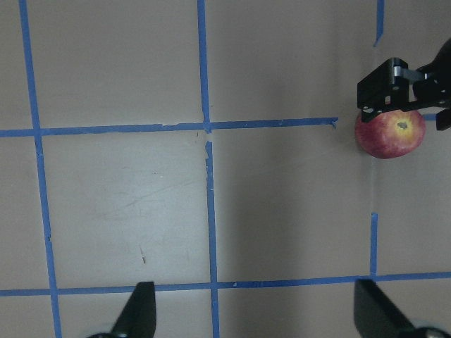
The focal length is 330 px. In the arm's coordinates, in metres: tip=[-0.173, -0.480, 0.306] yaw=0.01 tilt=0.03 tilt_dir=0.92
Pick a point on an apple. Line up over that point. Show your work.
Apple: at (395, 133)
Going straight down, the gripper lands at: (233, 191)
Gap right in the picture ~ 0.197 m
Gap up in the picture ~ 0.077 m
Picture right, in the arm's axes = (cos(yaw), sin(yaw)) = (cos(0.01), sin(0.01)) = (1.000, 0.010)
Picture up, in the arm's axes = (-sin(yaw), cos(yaw)) = (-0.010, 1.000)
Move = gap right * picture right + gap up * picture up = 0.197 * (1.000, 0.010) + 0.077 * (-0.010, 1.000) = (0.196, 0.079) m
Goal = tip + move = (-0.173, -0.480) + (0.196, 0.079) = (0.023, -0.401) m
Distance to move = sqrt(0.196**2 + 0.079**2) = 0.211 m
Lined up already (within 0.02 m)? 0.211 >= 0.02, so no
